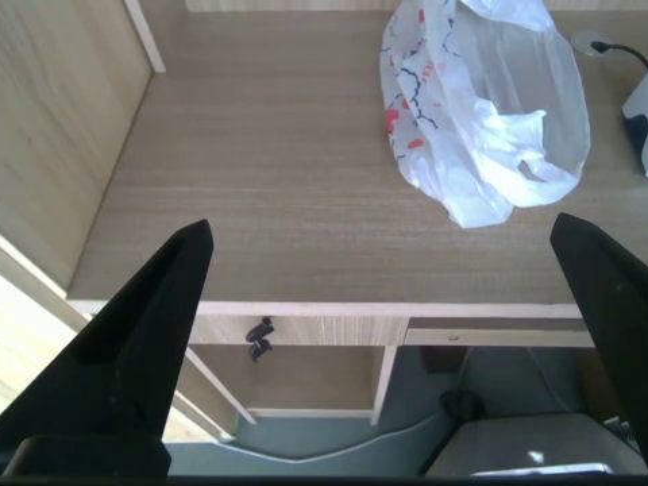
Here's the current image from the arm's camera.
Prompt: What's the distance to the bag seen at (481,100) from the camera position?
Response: Roughly 13.6 inches

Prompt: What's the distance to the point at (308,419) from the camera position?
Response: Roughly 39.2 inches

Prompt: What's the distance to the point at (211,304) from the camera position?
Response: Roughly 15.3 inches

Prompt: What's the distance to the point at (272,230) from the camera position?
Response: Roughly 16.9 inches

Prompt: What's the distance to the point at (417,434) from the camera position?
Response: Roughly 38.2 inches

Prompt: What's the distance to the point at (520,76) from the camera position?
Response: Roughly 20.5 inches

